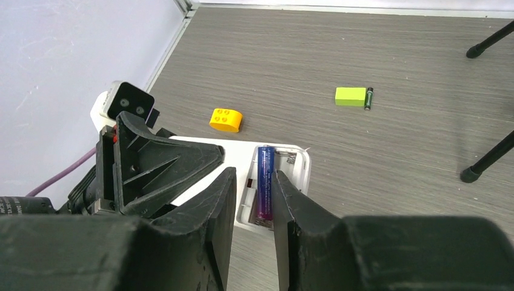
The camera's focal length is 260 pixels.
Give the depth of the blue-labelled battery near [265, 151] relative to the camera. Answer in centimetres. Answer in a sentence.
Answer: The blue-labelled battery near [265, 151] sits about 15.4 centimeters away.
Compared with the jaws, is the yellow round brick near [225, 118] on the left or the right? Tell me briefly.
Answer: Left, that's it.
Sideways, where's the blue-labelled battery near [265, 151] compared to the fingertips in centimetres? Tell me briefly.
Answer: 0.7 centimeters to the right.
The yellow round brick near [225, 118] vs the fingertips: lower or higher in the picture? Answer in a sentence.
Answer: In the picture, the yellow round brick near [225, 118] appears higher than the fingertips.
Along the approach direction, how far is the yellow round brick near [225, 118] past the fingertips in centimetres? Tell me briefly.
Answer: Looks like 27.8 centimeters.
